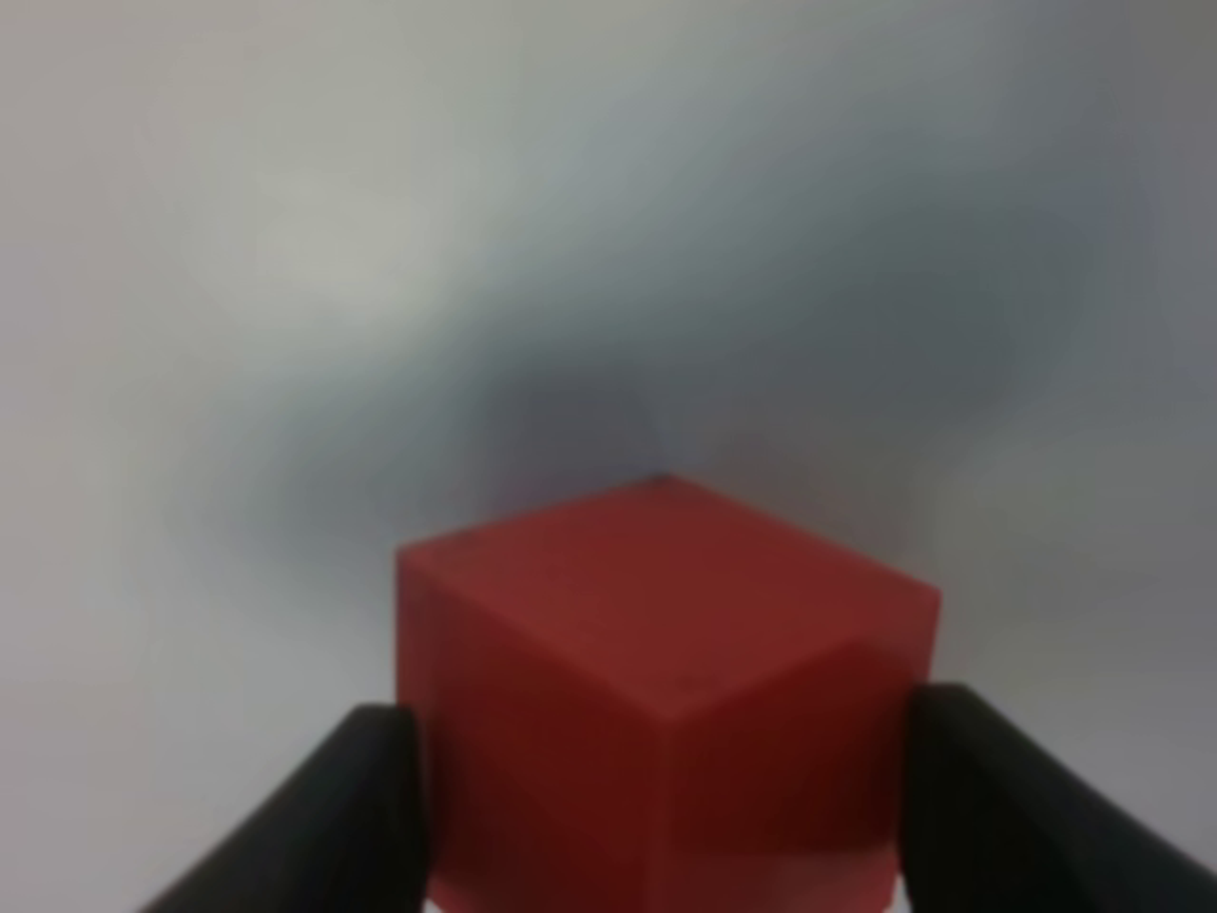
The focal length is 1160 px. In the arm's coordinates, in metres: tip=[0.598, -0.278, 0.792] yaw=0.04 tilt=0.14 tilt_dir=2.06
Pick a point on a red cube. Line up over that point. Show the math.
Red cube: at (647, 649)
Where the gripper would land: (636, 746)
Offset right in the picture ~ 0.002 m
Offset up in the picture ~ 0.015 m
Picture right, in the arm's axes = (cos(yaw), sin(yaw)) = (cos(0.04), sin(0.04)) = (0.999, 0.040)
Picture up, in the arm's axes = (-sin(yaw), cos(yaw)) = (-0.040, 0.999)
Move = offset right * picture right + offset up * picture up = 0.002 * (0.999, 0.040) + 0.015 * (-0.040, 0.999) = (0.001, 0.015) m
New position = tip + move = (0.598, -0.278) + (0.001, 0.015) = (0.599, -0.263) m
Distance to move = sqrt(0.001**2 + 0.015**2) = 0.015 m
Lined up before moving (within 0.02 m)? 0.015 < 0.02, so yes
